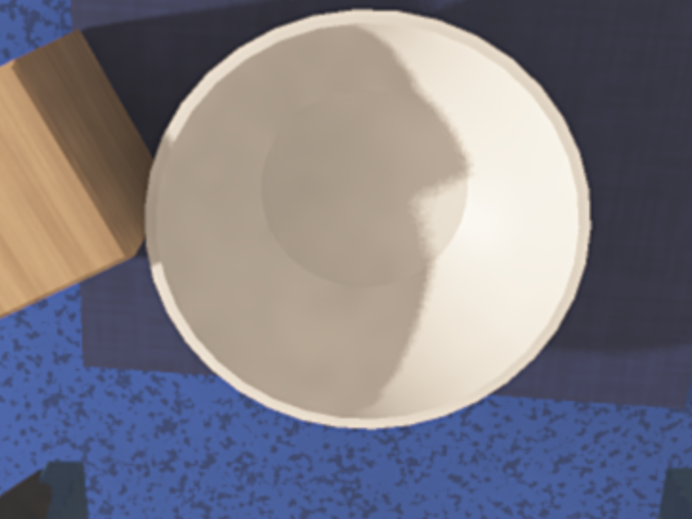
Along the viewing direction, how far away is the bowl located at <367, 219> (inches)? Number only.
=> 11.1
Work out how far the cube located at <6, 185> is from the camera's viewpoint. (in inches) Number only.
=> 8.9
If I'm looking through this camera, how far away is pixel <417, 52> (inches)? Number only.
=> 9.8
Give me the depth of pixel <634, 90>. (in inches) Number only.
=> 10.7
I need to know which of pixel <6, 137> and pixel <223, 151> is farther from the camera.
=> pixel <223, 151>
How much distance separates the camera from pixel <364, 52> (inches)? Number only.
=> 9.9
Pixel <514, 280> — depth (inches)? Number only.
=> 10.6
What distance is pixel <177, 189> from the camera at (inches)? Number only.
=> 9.9
